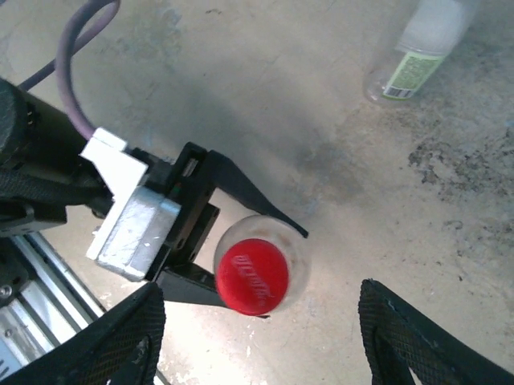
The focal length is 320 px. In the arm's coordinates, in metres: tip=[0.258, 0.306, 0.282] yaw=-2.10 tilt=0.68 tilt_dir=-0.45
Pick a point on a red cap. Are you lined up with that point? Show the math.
Red cap: pixel (252, 276)
Where the gripper would land, going straight down: (267, 286)
Offset right in the picture ≈ -0.006 m
Offset up in the picture ≈ 0.004 m
Picture right, in the arm's axes = (cos(yaw), sin(yaw)) = (cos(-2.10), sin(-2.10)) = (-0.505, -0.863)
Picture up, in the arm's axes = (-sin(yaw), cos(yaw)) = (0.863, -0.505)
Move = offset right · picture right + offset up · picture up = -0.006 · (-0.505, -0.863) + 0.004 · (0.863, -0.505) = (0.006, 0.003) m
New position = tip + move = (0.258, 0.306) + (0.006, 0.003) = (0.264, 0.309) m
Length of the move = √(0.006² + 0.003²) = 0.007 m
Lined up (within 0.02 m)? 0.007 < 0.02, so yes
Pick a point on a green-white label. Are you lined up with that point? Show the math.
Green-white label: pixel (416, 67)
Where the gripper would land, going straight down: (267, 286)
Offset right in the picture ≈ 0.133 m
Offset up in the picture ≈ 0.182 m
Picture right, in the arm's axes = (cos(yaw), sin(yaw)) = (cos(-2.10), sin(-2.10)) = (-0.505, -0.863)
Picture up, in the arm's axes = (-sin(yaw), cos(yaw)) = (0.863, -0.505)
Move = offset right · picture right + offset up · picture up = 0.133 · (-0.505, -0.863) + 0.182 · (0.863, -0.505) = (0.090, -0.207) m
New position = tip + move = (0.258, 0.306) + (0.090, -0.207) = (0.348, 0.099) m
Length of the move = √(0.090² + (-0.207)²) = 0.226 m
Lined up (within 0.02 m)? 0.226 ≥ 0.02, so no
